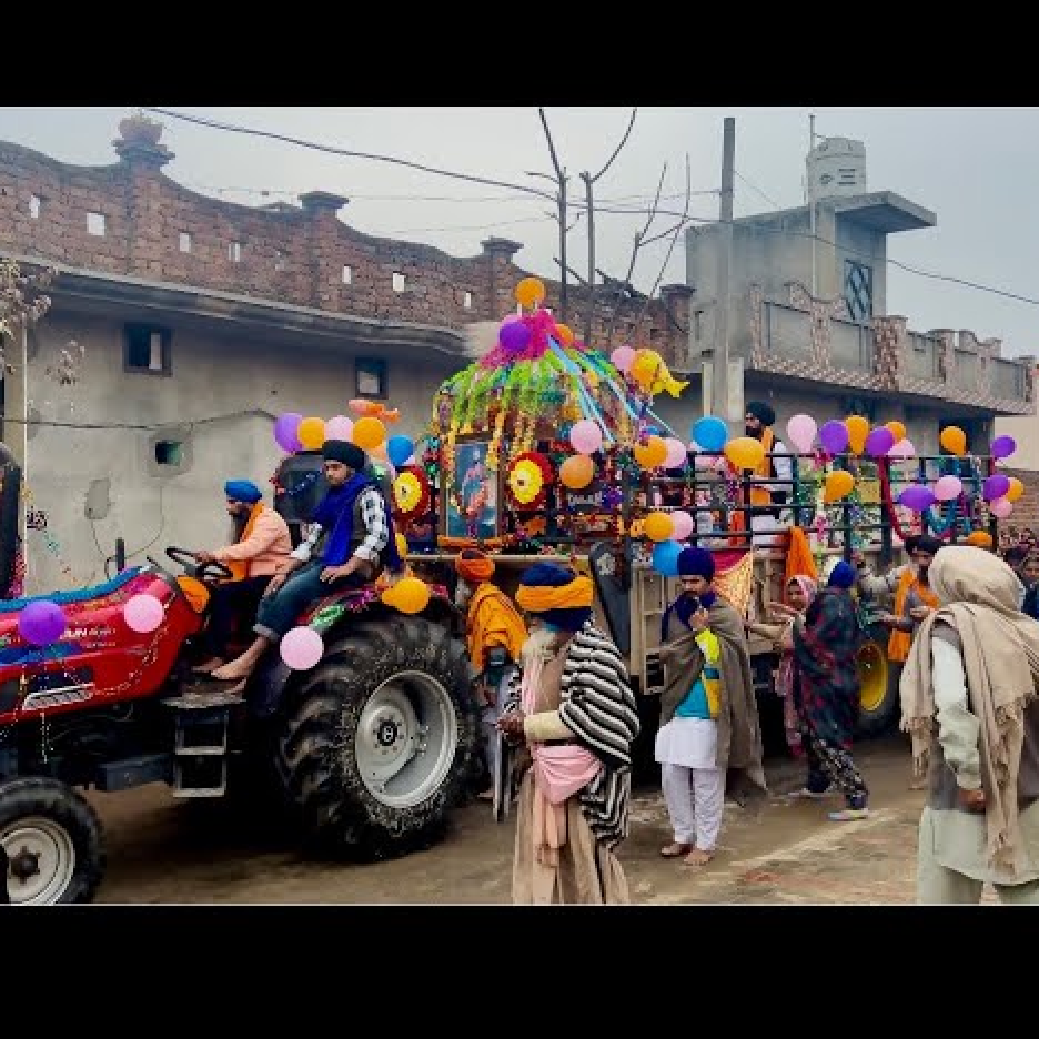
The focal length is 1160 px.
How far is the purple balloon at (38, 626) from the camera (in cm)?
502.7
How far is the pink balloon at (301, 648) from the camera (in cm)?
563.7
